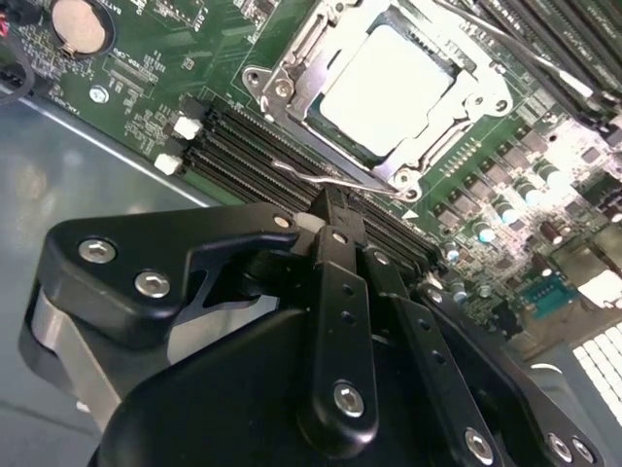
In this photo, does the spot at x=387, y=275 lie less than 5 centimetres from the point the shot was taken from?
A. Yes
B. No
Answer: B.
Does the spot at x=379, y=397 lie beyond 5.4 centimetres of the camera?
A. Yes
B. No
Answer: A.
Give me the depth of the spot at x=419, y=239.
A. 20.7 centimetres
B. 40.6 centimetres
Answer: A.
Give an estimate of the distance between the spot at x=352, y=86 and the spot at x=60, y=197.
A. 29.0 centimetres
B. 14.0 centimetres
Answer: B.
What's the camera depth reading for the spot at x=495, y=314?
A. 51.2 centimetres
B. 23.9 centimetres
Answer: B.
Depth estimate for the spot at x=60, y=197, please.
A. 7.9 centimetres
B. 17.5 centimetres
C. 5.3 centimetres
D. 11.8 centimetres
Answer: B.
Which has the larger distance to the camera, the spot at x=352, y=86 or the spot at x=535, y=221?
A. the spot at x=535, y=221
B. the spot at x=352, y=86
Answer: A.
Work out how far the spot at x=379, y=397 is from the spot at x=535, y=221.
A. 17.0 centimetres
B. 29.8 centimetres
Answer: A.
